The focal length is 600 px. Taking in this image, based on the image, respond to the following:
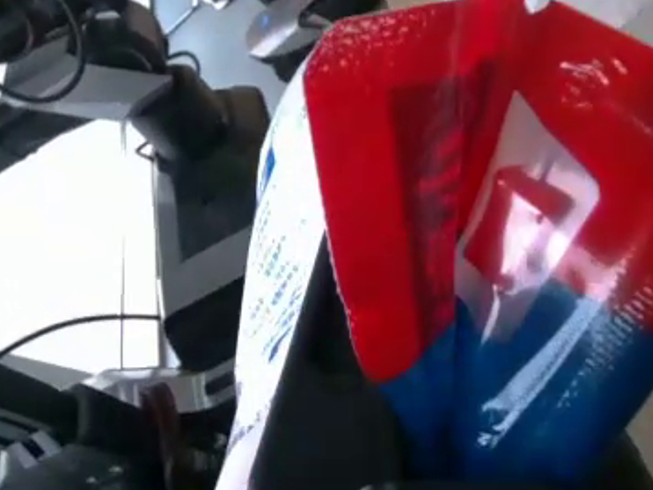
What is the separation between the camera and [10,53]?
493 millimetres

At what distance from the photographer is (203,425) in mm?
433

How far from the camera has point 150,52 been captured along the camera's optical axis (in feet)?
1.739

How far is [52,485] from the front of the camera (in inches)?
15.29

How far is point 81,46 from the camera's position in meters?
0.492

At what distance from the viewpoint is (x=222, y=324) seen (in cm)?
51.6

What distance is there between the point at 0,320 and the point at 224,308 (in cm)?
148.4

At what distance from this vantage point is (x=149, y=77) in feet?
1.759

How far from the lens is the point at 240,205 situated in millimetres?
560

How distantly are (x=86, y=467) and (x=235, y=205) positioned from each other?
0.262 metres

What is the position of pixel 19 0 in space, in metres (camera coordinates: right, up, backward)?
(-0.243, 0.194, -0.474)

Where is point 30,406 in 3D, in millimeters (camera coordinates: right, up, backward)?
(-166, -91, -342)

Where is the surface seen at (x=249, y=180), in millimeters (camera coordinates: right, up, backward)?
(-73, 62, -575)

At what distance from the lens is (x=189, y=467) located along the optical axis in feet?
1.334
